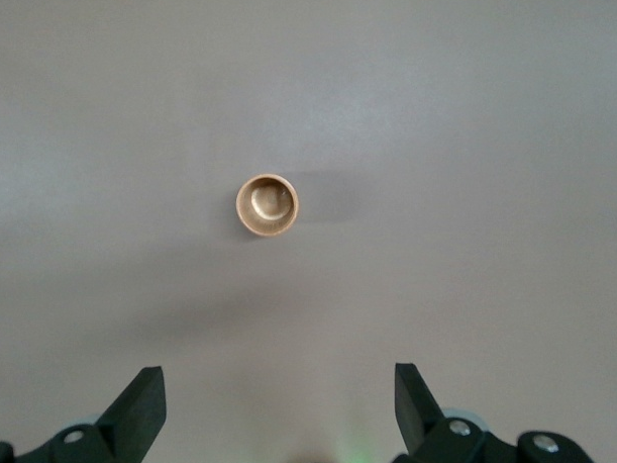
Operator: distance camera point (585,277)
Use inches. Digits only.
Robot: 26.9
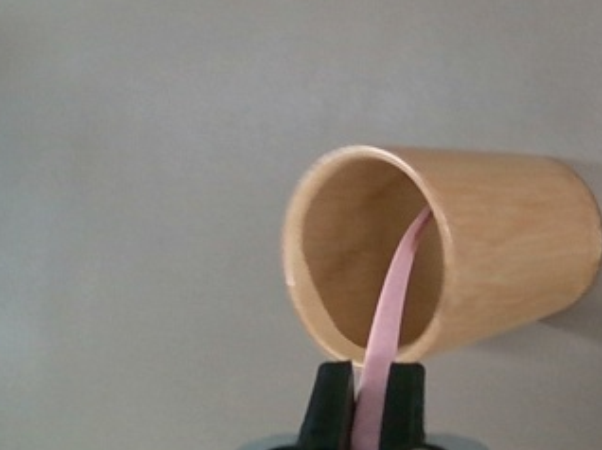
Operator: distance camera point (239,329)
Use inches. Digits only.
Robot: 20.1
